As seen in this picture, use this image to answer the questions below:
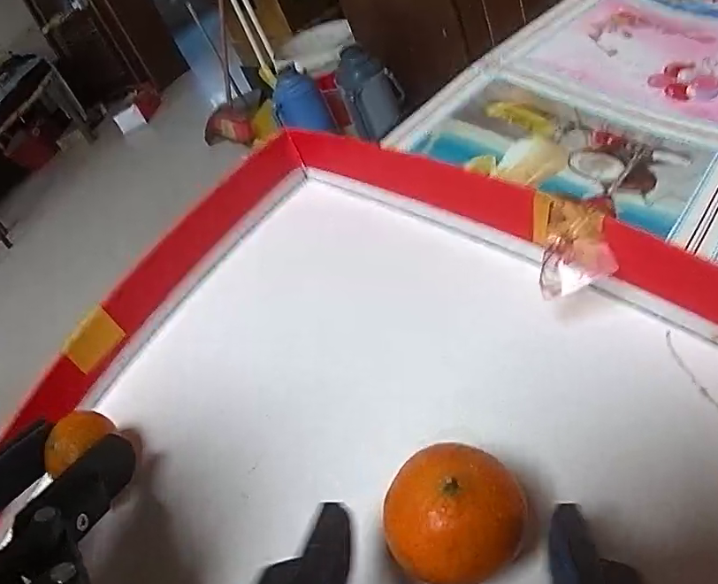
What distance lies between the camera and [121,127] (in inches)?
111.26

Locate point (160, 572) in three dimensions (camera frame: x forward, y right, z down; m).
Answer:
(0.147, -0.066, 0.084)

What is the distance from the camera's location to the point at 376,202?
22.1cm

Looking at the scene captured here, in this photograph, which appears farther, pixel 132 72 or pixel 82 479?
pixel 132 72

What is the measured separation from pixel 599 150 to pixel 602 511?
0.159 meters

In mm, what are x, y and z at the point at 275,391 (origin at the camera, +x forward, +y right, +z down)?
(176, -28, 32)

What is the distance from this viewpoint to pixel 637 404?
0.132 metres

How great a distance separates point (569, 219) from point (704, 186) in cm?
8.5

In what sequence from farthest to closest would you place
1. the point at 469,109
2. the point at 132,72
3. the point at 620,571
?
the point at 132,72 → the point at 469,109 → the point at 620,571

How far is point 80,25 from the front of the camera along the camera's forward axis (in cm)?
307.9

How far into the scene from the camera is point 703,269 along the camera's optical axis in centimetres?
12.6

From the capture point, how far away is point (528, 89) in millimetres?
254

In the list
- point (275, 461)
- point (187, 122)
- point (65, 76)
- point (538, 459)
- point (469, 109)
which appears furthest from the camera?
point (65, 76)

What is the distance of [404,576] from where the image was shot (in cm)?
12.3

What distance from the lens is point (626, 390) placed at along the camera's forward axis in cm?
13.6

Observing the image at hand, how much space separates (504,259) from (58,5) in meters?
4.547

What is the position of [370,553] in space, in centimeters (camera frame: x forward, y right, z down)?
(13.0, 0.2, 6.7)

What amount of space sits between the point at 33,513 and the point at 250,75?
7.148 ft

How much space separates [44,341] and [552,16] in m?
1.964

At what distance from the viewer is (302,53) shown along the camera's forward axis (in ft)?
5.369

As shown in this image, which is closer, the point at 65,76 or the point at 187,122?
the point at 187,122

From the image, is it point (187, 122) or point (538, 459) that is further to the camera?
point (187, 122)

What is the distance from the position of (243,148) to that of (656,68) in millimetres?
1945
